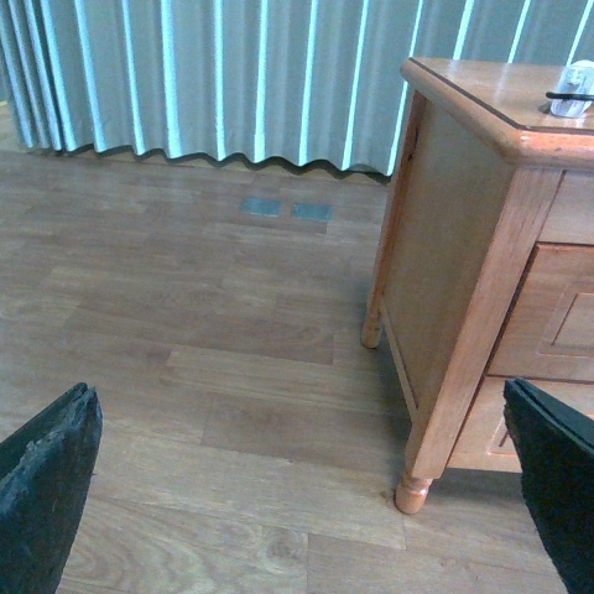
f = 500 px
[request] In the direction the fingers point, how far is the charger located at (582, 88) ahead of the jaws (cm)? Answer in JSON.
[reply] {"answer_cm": 34.2}
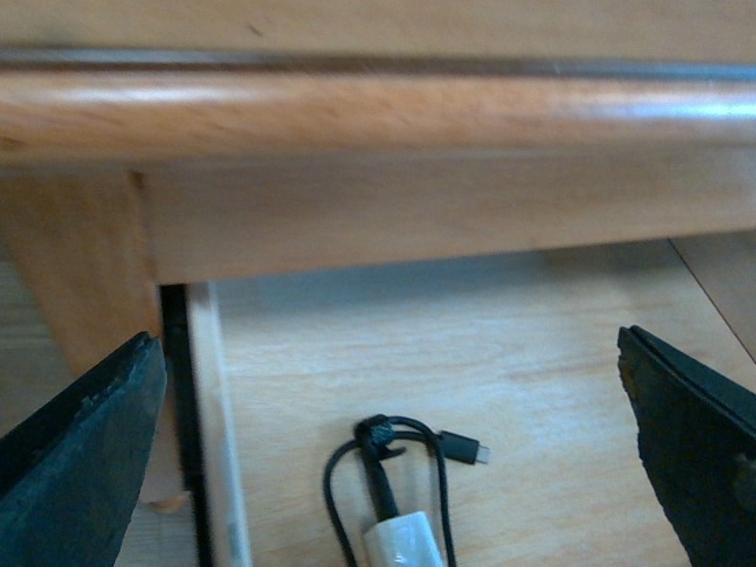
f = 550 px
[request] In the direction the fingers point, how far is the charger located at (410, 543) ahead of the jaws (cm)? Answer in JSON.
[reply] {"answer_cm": 6.3}
